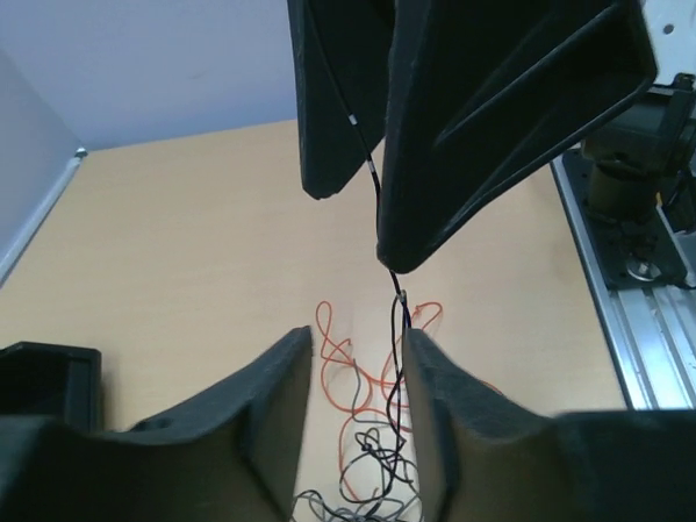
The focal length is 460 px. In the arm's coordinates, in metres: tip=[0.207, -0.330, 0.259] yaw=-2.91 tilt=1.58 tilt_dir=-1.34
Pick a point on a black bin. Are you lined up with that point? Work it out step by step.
Black bin: at (44, 374)
Going straight down, the gripper lands at: (436, 514)
Offset right in the picture ≈ -0.364 m
Offset up in the picture ≈ 0.130 m
Picture right, in the arm's axes = (cos(yaw), sin(yaw)) = (cos(-2.91), sin(-2.91)) = (-0.973, -0.230)
Picture up, in the arm's axes = (-sin(yaw), cos(yaw)) = (0.230, -0.973)
Move = offset right × picture right + offset up × picture up = -0.364 × (-0.973, -0.230) + 0.130 × (0.230, -0.973) = (0.384, -0.043) m
Goal = tip + move = (0.207, -0.330) + (0.384, -0.043) = (0.591, -0.373) m
Distance to move = √(0.384² + (-0.043)²) = 0.386 m
Lined up (within 0.02 m)? 0.386 ≥ 0.02, so no
